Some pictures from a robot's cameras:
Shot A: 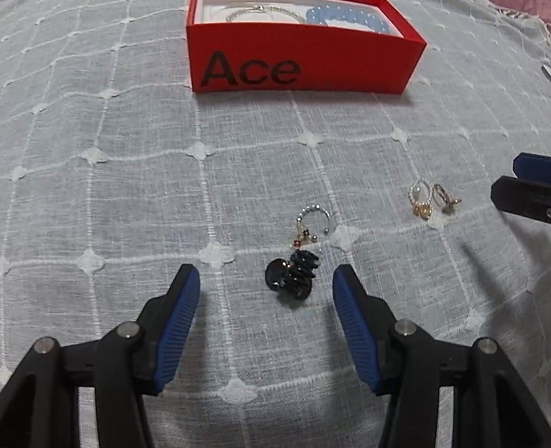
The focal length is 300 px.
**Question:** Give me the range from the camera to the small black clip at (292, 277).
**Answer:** Approximately 14.1 cm.

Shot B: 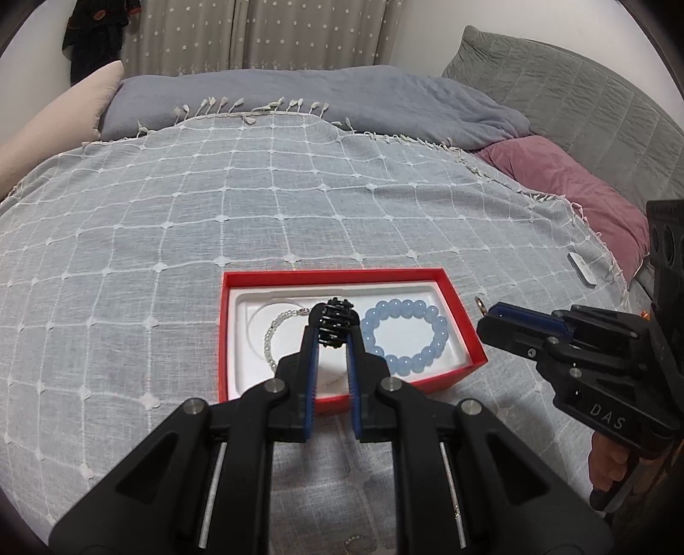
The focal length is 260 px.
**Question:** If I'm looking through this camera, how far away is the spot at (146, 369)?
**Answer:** Approximately 16.2 cm.

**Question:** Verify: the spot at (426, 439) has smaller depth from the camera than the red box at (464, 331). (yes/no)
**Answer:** Yes.

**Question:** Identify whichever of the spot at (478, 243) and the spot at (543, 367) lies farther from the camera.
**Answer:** The spot at (478, 243).

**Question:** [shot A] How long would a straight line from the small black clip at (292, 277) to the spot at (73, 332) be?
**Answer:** Approximately 12.0 cm.

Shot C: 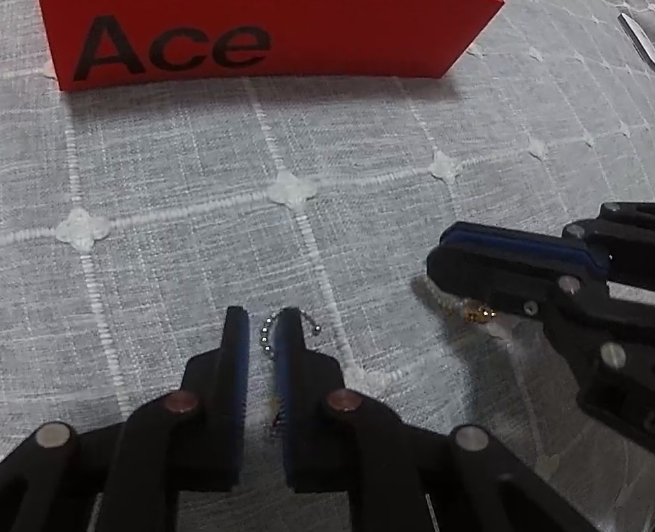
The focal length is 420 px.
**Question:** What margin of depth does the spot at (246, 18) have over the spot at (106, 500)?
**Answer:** Approximately 6.6 cm.

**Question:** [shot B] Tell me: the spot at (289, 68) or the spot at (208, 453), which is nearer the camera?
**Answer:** The spot at (208, 453).

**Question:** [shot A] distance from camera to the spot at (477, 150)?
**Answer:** Approximately 20.7 cm.

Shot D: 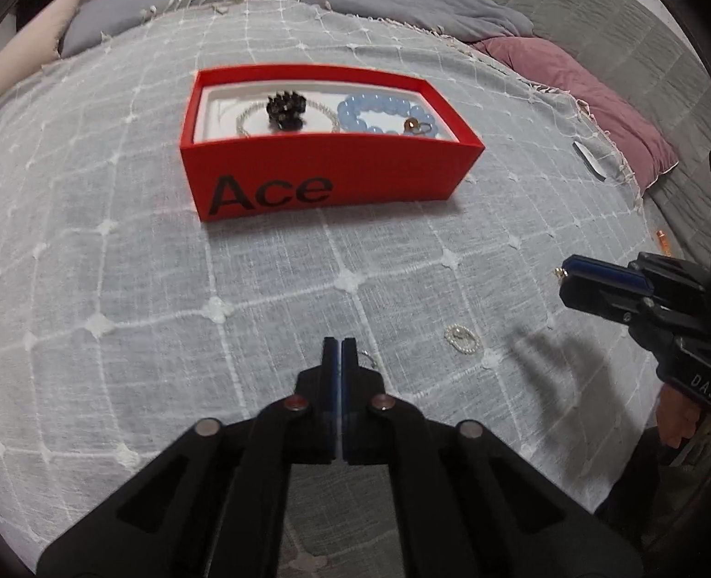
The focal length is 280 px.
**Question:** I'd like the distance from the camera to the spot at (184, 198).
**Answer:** Approximately 14.9 cm.

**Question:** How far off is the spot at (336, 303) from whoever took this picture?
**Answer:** Approximately 14.8 cm.

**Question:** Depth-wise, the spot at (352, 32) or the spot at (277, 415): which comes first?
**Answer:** The spot at (277, 415).

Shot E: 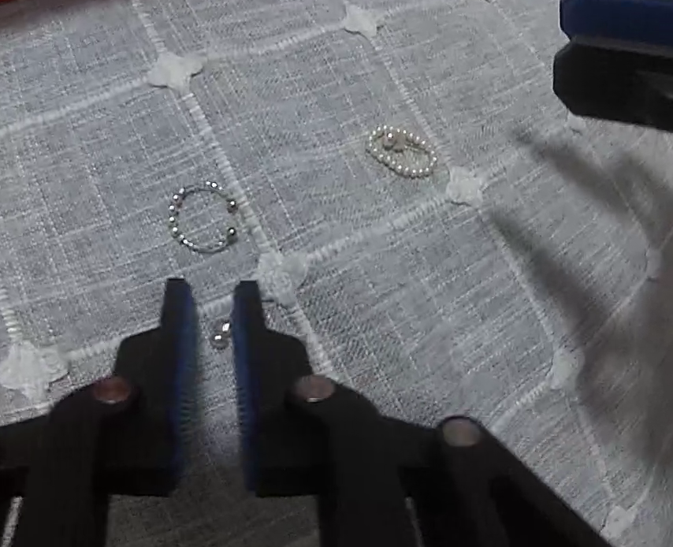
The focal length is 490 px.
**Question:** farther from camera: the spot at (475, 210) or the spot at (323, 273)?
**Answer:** The spot at (475, 210).

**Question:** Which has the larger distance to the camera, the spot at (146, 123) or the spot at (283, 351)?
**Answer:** The spot at (146, 123).

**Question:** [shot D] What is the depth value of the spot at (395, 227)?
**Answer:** Approximately 17.9 cm.

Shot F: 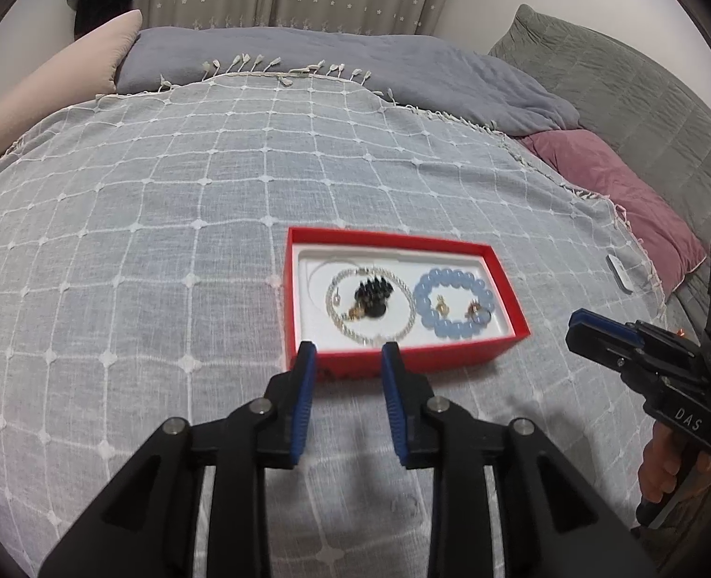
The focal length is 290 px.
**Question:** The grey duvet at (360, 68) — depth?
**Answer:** Approximately 51.8 cm.

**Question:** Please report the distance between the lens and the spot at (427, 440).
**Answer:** Approximately 6.7 cm.

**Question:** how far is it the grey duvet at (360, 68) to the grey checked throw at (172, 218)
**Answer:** Approximately 54.9 cm.

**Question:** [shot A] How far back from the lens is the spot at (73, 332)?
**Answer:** Approximately 12.3 cm.

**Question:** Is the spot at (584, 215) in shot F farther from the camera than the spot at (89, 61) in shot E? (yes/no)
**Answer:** Yes.

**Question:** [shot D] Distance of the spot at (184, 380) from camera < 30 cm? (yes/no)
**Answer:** Yes.

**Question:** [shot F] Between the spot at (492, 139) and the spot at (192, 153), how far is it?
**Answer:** Approximately 68.1 cm.

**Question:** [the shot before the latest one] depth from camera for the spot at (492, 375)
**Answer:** Approximately 14.1 cm.

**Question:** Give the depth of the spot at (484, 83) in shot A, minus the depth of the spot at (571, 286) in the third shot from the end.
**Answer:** 15.7 cm.

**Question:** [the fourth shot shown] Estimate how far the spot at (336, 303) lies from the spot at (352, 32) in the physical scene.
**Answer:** Approximately 50.9 cm.

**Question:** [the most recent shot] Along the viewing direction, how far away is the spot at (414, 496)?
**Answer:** Approximately 16.0 cm.

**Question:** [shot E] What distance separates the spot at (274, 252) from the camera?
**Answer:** Approximately 12.9 cm.

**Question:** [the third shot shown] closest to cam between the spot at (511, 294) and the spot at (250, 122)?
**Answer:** The spot at (511, 294).

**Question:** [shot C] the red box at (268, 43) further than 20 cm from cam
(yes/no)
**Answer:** No.

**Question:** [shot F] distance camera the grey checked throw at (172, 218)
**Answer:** Approximately 23.9 cm.

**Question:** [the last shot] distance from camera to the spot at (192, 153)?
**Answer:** Approximately 30.3 cm.

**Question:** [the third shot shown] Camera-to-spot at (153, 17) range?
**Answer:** Approximately 10.3 cm.

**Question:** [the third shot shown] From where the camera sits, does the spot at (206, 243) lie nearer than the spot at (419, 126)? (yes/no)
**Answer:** Yes.

